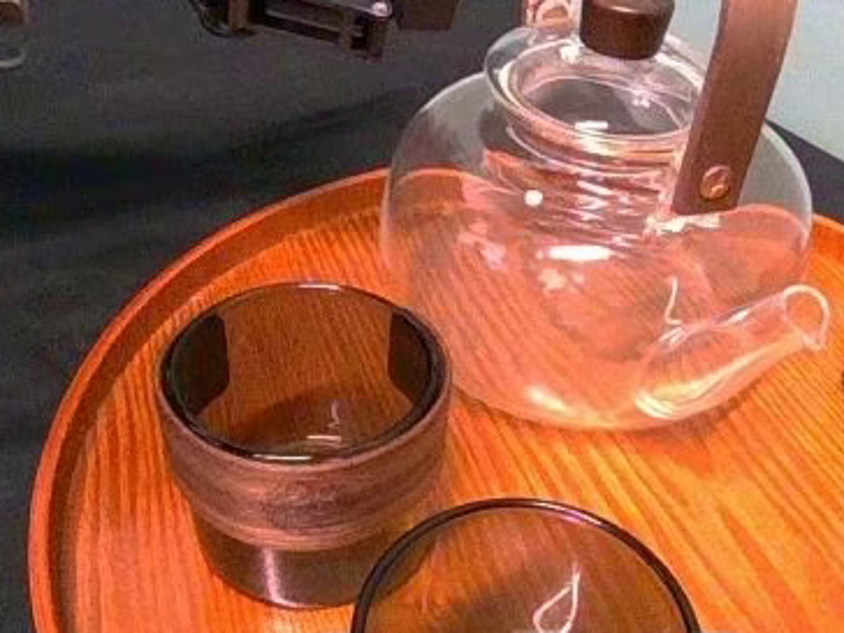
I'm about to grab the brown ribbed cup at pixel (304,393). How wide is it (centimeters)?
The physical width of the brown ribbed cup at pixel (304,393) comes out to 6.4 cm.

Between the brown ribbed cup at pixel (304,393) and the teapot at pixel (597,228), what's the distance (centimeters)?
A straight line from the brown ribbed cup at pixel (304,393) to the teapot at pixel (597,228) would be 9.7 cm long.

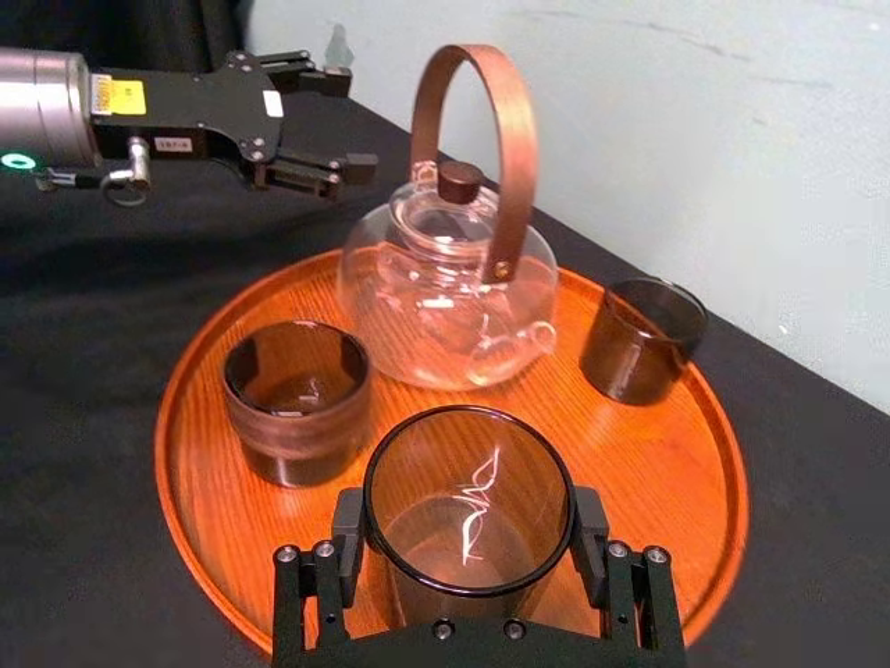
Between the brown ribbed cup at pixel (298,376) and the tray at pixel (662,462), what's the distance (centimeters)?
A straight line from the brown ribbed cup at pixel (298,376) to the tray at pixel (662,462) would be 21.8 cm long.

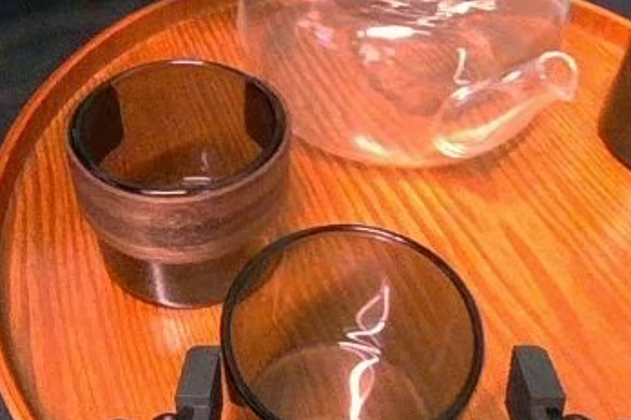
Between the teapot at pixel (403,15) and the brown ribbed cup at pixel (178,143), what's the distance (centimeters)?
A straight line from the teapot at pixel (403,15) to the brown ribbed cup at pixel (178,143) would be 9.8 cm long.

